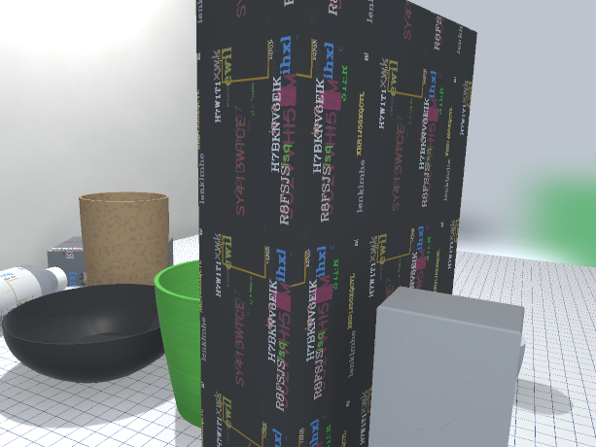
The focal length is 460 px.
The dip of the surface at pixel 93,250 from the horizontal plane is 87°.
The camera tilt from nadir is 80°.
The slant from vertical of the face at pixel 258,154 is 0°.
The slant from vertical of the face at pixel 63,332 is 47°.
